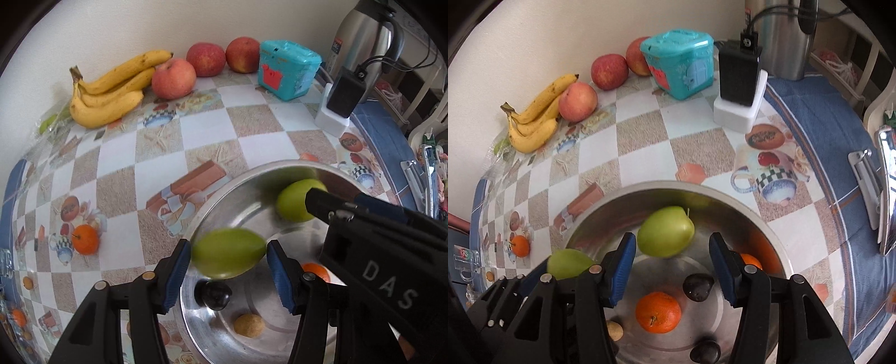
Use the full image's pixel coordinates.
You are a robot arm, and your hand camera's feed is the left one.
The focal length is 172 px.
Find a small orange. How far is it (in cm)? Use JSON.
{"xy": [85, 239], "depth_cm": 13.8}
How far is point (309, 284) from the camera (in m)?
0.067
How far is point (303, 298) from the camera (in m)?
0.062
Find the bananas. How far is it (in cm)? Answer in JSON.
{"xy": [110, 95], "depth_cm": 21.9}
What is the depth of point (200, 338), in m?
0.107
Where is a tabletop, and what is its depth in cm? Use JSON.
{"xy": [252, 118], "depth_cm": 21.8}
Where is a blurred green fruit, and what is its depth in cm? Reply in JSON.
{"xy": [228, 253], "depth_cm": 9.7}
